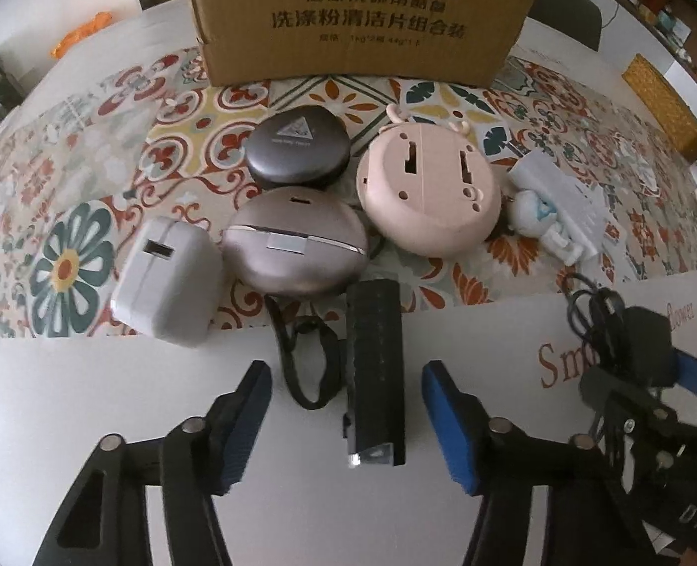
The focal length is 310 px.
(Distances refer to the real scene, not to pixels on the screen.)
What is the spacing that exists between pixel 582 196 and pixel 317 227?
0.591ft

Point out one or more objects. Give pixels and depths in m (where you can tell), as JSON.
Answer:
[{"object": "patterned tablecloth", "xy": [70, 210]}, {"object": "brown cardboard box", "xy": [364, 5]}, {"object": "small white figurine", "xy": [546, 222], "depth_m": 0.136}, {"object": "metallic oval case", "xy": [295, 246], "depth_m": 0.112}, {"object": "white charger", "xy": [166, 281], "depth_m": 0.089}, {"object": "white flat box", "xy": [561, 189], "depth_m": 0.150}]

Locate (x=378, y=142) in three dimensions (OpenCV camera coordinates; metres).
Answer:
(0.014, -0.065, 0.130)

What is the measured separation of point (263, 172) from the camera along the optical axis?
0.433ft

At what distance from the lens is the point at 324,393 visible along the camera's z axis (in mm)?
114

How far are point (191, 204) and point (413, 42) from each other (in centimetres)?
18.3

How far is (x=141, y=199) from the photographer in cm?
14.7

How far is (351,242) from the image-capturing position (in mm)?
119

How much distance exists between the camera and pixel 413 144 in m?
0.129

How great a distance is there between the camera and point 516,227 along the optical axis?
146 mm

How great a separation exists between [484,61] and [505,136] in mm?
66

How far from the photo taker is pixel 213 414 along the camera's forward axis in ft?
0.260

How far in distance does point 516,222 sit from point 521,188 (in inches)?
1.22

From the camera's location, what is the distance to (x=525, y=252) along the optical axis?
6.07 inches

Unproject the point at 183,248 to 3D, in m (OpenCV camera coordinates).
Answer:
(-0.056, -0.012, 0.093)

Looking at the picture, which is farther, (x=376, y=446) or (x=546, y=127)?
(x=546, y=127)

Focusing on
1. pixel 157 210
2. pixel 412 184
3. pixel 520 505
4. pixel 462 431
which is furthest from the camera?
pixel 157 210

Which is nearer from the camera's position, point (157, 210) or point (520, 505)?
point (520, 505)
